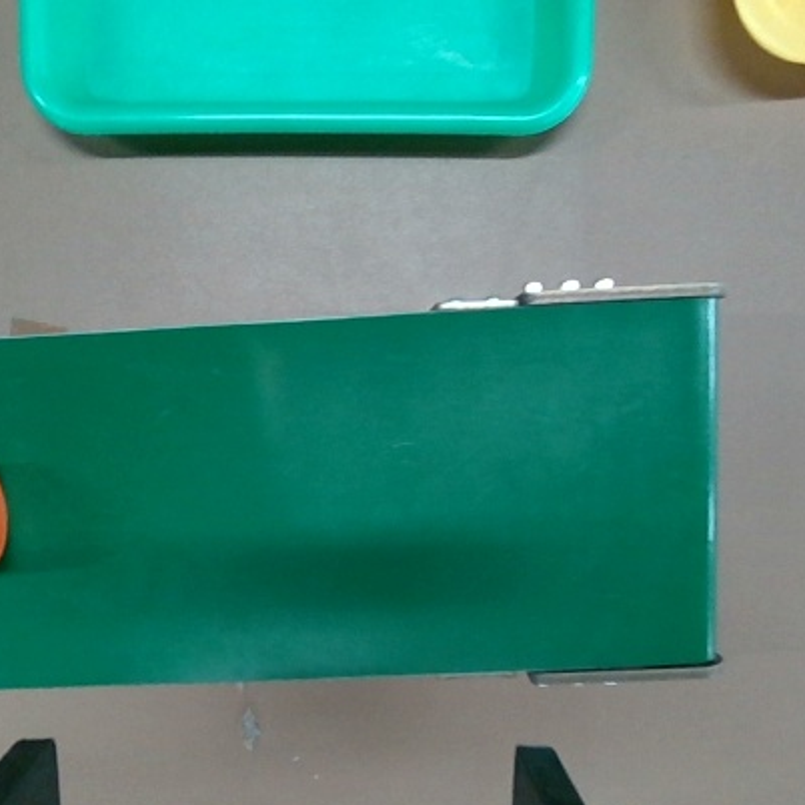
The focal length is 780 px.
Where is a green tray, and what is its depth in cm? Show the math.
Location: (451, 491)
Opposite edges: (202, 329), (212, 680)
Size in pixels = sqrt((212 - 202)^2 + (680 - 329)^2) = 351 px
Physical size: about 14.5 cm
Depth = focal length * physical size / size in pixels = 780 * 14.5 / 351 = 32.2 cm
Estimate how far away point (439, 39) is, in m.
0.357
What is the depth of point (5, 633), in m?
0.328
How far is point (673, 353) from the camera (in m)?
0.305
